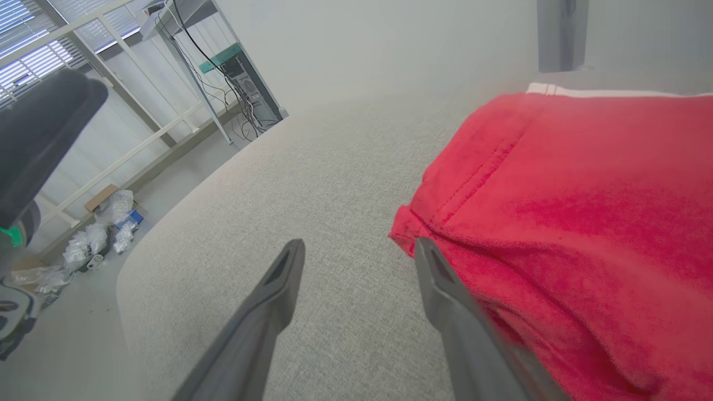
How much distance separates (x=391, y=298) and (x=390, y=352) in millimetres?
29

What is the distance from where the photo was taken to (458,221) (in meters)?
0.105

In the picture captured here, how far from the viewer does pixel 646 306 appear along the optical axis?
61 millimetres

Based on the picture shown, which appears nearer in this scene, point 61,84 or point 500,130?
point 61,84

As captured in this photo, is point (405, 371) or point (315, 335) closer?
point (405, 371)

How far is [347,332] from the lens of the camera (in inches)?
6.04

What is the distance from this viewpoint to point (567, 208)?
9.0cm

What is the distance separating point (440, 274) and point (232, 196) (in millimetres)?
333

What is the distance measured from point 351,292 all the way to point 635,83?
265 mm

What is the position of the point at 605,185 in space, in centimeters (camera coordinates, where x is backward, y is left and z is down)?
(-9.0, -8.4, -1.2)

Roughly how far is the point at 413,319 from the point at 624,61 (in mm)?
596

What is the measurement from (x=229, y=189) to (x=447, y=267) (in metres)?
0.364

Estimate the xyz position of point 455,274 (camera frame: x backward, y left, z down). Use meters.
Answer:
(-0.091, -0.033, 0.017)

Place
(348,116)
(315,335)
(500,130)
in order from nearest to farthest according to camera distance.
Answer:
(500,130) → (315,335) → (348,116)

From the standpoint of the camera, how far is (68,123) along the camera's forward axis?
8.9cm

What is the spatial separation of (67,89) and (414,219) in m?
0.131

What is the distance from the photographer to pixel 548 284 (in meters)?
0.078

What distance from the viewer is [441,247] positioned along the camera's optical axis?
0.353 ft

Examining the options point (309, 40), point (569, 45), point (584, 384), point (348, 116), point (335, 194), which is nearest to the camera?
point (584, 384)

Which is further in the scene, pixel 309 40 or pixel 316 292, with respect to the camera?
pixel 309 40

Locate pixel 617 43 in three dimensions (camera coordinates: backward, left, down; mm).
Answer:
(-419, -425, -291)

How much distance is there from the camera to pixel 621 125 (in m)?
0.115

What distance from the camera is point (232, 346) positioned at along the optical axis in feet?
0.198
